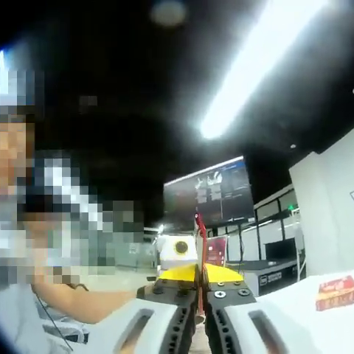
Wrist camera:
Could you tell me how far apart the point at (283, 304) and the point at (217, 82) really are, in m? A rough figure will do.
about 2.07 m

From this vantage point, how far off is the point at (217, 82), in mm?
about 1570 mm

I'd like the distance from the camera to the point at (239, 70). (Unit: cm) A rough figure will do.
about 120 cm

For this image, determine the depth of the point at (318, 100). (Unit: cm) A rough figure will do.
about 128 cm

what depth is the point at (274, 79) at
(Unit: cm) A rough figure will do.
about 134 cm

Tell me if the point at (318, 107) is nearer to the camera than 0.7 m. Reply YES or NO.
NO

